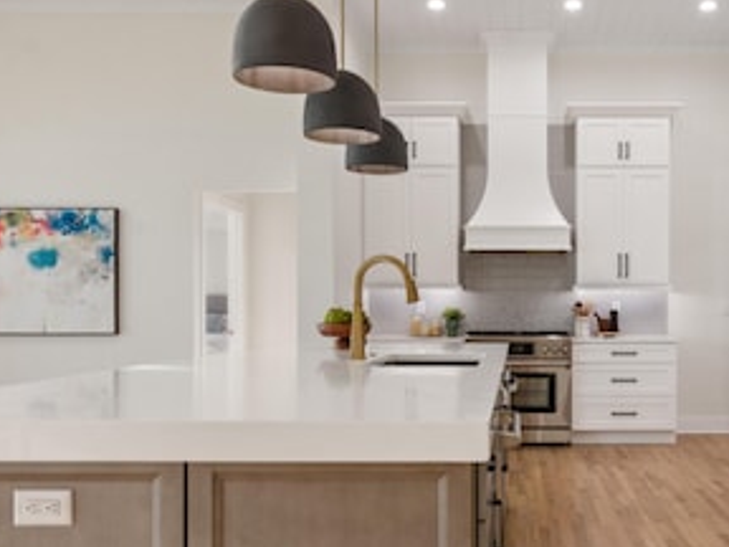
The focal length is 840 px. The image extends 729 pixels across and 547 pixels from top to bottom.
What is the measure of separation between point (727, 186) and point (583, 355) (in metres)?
2.02

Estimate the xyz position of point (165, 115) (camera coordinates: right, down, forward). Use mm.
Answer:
(-1398, -1148, 6618)

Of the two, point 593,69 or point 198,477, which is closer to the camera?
point 198,477

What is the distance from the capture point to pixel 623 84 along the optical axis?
7093mm

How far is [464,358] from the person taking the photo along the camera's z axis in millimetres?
3422

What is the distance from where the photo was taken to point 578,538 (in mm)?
3912

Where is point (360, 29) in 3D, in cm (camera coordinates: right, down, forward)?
(1, -188, 672)

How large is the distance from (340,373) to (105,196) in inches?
178

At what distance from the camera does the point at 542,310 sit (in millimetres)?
7072

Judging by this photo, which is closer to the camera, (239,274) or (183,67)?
(183,67)

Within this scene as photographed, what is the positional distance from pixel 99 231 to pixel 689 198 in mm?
4698

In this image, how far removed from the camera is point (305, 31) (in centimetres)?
234

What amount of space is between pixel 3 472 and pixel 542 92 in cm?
579

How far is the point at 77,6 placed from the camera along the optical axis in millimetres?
6735

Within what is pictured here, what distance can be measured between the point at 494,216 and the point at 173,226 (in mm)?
2416

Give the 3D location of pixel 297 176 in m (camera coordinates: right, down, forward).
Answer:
(-0.43, -0.67, 6.06)

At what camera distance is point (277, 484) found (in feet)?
5.46

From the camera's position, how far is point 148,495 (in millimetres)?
1715

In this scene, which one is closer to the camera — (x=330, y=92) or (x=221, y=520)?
(x=221, y=520)

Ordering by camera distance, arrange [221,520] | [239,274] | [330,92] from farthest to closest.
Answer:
[239,274] > [330,92] > [221,520]

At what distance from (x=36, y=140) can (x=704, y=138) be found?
5.27 m

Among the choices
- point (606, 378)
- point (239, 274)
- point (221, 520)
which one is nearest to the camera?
point (221, 520)

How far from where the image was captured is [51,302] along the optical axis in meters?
6.70
